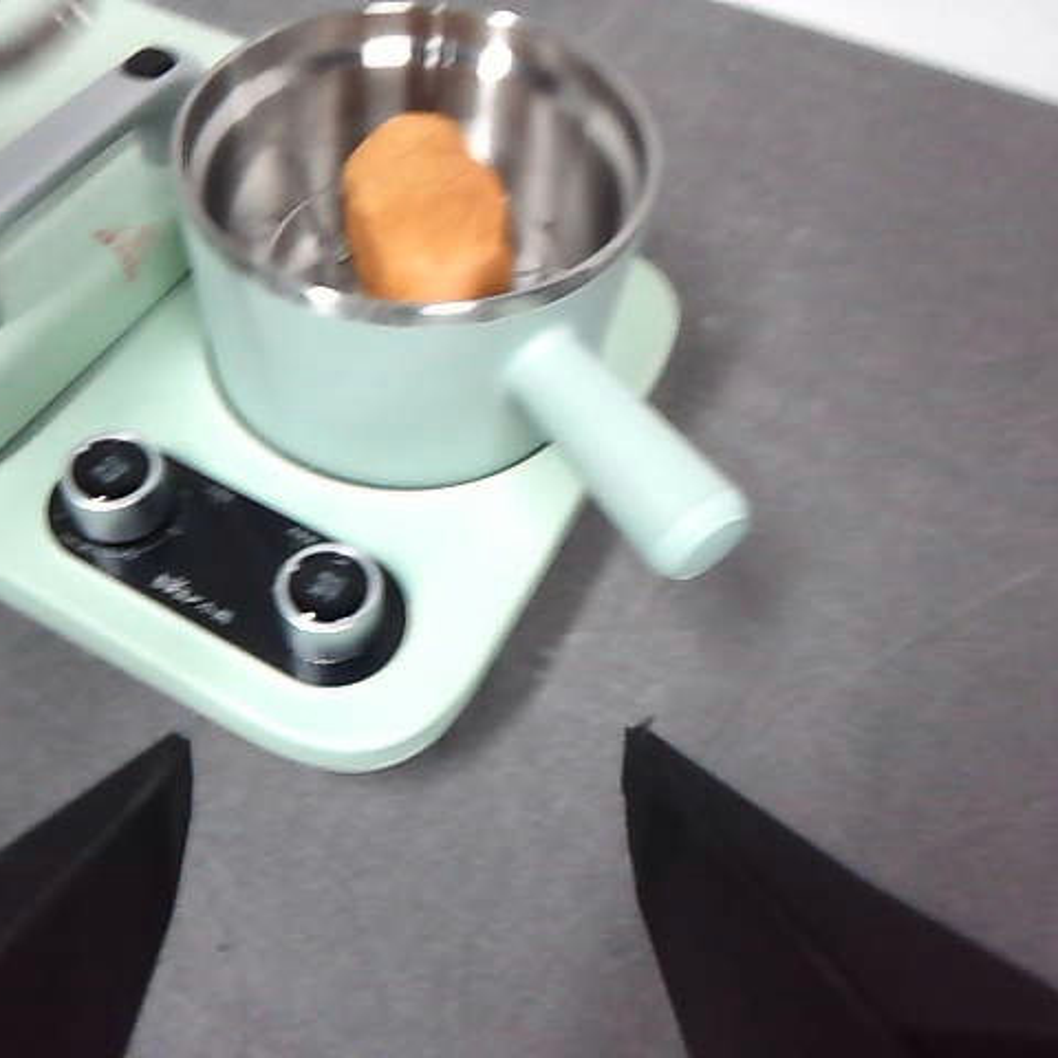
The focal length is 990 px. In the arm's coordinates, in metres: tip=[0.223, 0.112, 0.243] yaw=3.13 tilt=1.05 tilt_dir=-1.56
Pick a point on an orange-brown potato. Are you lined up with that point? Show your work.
Orange-brown potato: at (428, 203)
Where the gripper would land if it went straight down: below the picture
Gap right in the picture ≈ 0.003 m
Gap up in the picture ≈ 0.223 m
Picture right, in the arm's axes = (cos(yaw), sin(yaw)) = (cos(3.13), sin(3.13)) = (-1.000, 0.012)
Picture up, in the arm's axes = (-sin(yaw), cos(yaw)) = (-0.012, -1.000)
Move = gap right * picture right + gap up * picture up = 0.003 * (-1.000, 0.012) + 0.223 * (-0.012, -1.000) = (-0.006, -0.223) m
New position = tip + move = (0.223, 0.112) + (-0.006, -0.223) = (0.217, -0.111) m
Distance to move = sqrt((-0.006)^2 + (-0.223)^2) = 0.223 m
Lined up (within 0.02 m)? 0.223 >= 0.02, so no
